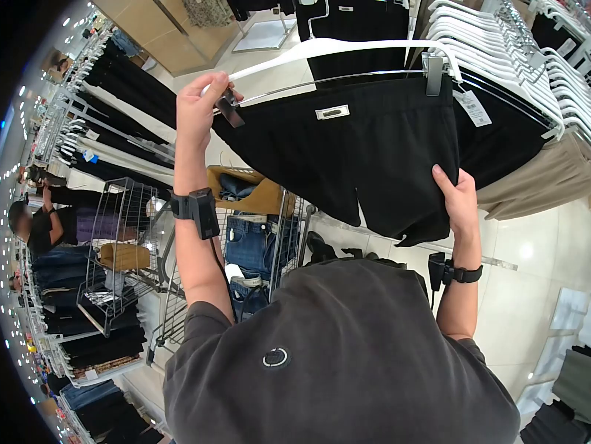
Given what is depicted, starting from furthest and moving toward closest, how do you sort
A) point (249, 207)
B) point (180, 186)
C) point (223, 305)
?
1. point (249, 207)
2. point (223, 305)
3. point (180, 186)

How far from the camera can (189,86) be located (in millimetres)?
241

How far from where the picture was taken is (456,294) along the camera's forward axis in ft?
1.005

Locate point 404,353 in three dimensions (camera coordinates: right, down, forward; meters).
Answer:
(0.106, 0.135, 0.183)

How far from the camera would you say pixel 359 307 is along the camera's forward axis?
27.6 cm

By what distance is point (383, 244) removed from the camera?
142.2 centimetres

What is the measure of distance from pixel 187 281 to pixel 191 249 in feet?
0.175

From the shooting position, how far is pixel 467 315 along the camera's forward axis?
29.2cm

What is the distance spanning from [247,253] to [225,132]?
682 millimetres

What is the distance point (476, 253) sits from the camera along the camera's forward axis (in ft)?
0.907

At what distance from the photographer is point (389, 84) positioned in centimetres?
23.3

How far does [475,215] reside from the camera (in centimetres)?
26.9

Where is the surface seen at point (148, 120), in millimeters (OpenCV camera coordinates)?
(-1075, -707, 1239)

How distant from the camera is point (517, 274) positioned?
1.144m

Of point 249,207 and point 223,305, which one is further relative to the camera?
point 249,207

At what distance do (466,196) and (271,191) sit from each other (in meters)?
0.587

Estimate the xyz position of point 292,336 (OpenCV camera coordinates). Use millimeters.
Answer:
(-8, 129, 234)

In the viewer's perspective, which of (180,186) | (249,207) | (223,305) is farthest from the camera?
(249,207)

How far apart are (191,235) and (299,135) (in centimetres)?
22.1

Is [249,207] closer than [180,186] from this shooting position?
No

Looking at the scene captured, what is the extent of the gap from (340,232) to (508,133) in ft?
3.769

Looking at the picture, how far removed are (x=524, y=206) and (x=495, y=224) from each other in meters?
0.750
